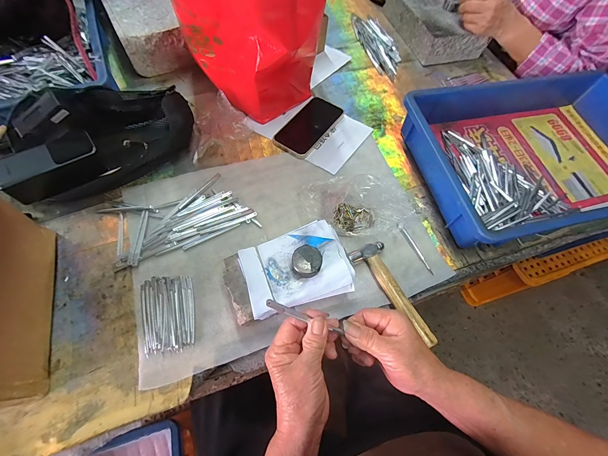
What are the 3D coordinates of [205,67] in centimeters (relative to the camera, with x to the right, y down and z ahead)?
(-17.1, -27.9, 48.3)

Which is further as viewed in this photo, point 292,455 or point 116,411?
point 116,411

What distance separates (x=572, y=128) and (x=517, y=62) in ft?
0.660

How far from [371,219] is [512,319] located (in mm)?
793

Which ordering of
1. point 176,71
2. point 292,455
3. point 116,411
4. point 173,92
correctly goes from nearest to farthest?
point 292,455 < point 116,411 < point 173,92 < point 176,71

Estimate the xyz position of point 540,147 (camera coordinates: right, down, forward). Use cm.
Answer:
(45.2, -15.4, 53.1)

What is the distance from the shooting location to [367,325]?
29.7cm

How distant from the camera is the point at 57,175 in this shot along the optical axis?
411 millimetres

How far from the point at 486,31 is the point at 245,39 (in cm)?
53.3

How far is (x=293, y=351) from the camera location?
0.278 meters

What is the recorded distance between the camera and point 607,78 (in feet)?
1.675

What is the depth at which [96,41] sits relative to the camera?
1.554 ft

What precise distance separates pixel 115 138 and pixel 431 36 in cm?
65.4

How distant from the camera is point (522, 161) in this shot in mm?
516

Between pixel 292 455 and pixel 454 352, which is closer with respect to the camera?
pixel 292 455

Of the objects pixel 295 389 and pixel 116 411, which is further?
pixel 116 411

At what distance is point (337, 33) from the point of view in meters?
0.654

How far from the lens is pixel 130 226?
1.364ft

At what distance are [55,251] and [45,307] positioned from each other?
8.7 cm

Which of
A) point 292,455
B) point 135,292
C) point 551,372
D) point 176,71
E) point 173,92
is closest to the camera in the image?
point 292,455

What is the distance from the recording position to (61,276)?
380 millimetres

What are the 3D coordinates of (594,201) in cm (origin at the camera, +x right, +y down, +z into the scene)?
(49.8, -4.6, 47.8)

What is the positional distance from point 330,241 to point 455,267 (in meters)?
0.205
